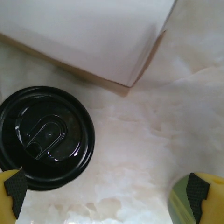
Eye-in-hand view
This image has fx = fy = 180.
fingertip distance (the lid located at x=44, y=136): 10 centimetres
